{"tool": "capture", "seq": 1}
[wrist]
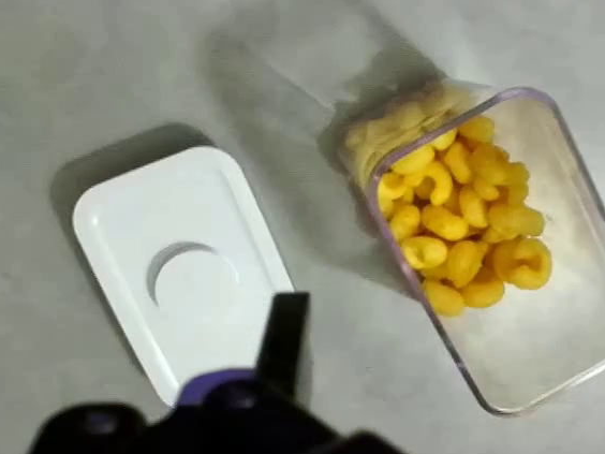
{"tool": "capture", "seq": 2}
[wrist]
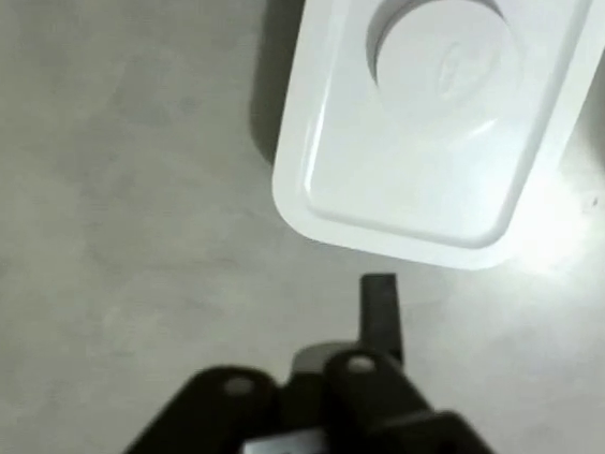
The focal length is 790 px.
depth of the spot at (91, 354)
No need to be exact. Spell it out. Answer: three hundred eighty-eight millimetres
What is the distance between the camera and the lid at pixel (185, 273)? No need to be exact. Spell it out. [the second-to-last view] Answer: five hundred seventeen millimetres
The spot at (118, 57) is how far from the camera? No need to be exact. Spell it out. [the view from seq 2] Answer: three hundred twenty-one millimetres
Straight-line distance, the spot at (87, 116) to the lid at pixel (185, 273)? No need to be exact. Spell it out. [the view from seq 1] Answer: one hundred thirteen millimetres
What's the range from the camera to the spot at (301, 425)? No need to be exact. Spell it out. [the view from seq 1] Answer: one hundred nine millimetres
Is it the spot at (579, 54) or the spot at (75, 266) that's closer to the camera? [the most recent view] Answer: the spot at (579, 54)
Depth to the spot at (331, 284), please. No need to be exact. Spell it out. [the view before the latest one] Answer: five hundred thirty-four millimetres
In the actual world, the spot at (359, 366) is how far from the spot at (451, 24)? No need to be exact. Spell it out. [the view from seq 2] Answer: two hundred nine millimetres
